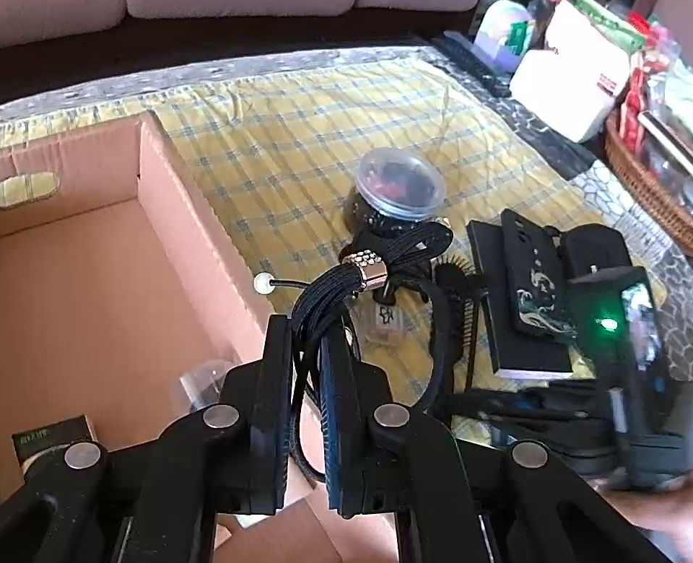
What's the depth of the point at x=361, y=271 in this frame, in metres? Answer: Close to 0.125 m.
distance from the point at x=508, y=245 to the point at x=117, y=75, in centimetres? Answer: That's roughly 93.5 cm.
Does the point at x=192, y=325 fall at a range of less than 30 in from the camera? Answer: yes
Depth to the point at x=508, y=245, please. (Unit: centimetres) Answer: Roughly 43.3 cm from the viewpoint.
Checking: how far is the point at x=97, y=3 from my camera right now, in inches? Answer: About 27.2 in.
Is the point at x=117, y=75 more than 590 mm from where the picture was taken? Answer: yes
